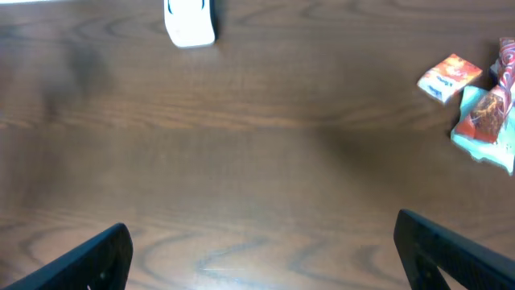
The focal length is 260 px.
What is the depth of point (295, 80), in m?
0.48
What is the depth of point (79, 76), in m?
0.55
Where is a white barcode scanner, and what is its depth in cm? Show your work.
Pixel: (188, 21)
Endpoints: (165, 24), (212, 24)
Apparent size = 212 - 165 = 47 px
True size: about 9.0 cm
Distance from the camera = focal length * true size / apparent size = 260 * 9.0 / 47 = 49.8 cm
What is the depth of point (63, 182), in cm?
46.8
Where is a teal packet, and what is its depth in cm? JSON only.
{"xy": [497, 152], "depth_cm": 36.0}
